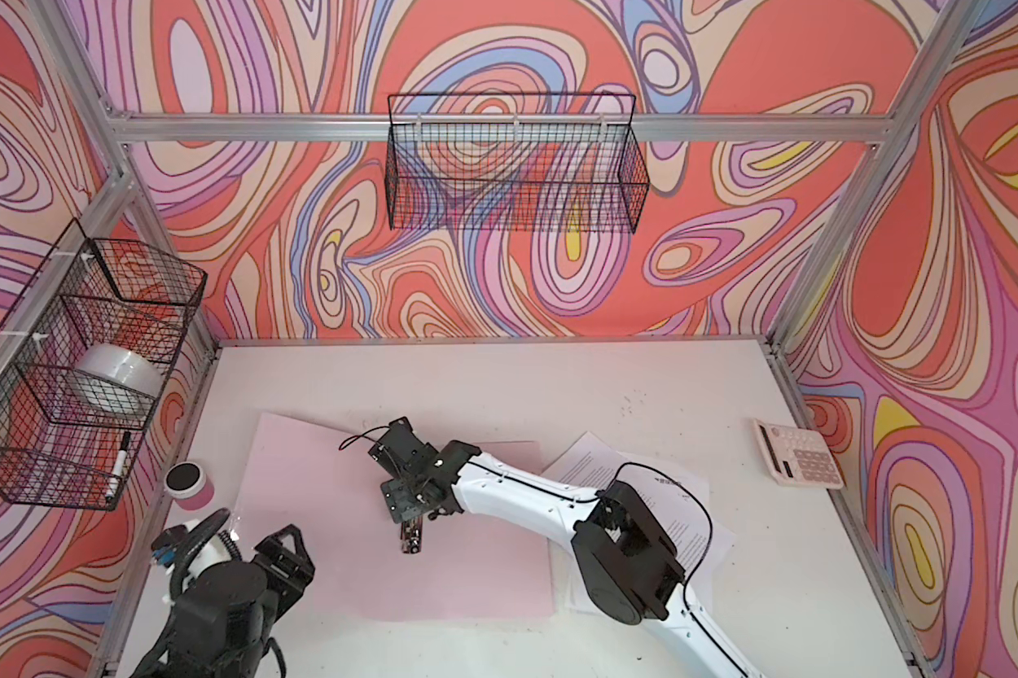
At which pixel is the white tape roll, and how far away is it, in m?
(118, 366), 0.734 m
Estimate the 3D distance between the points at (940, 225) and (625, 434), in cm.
55.2
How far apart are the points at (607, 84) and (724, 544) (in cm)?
73.7
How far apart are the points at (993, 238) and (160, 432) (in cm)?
130.5
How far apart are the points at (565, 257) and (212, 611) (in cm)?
89.0
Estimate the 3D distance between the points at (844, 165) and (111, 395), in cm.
116.2
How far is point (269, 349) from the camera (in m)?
1.257
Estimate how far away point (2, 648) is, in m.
0.709
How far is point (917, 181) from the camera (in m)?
0.911
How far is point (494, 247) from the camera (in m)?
1.123
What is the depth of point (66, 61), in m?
0.823
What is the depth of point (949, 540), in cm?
82.8
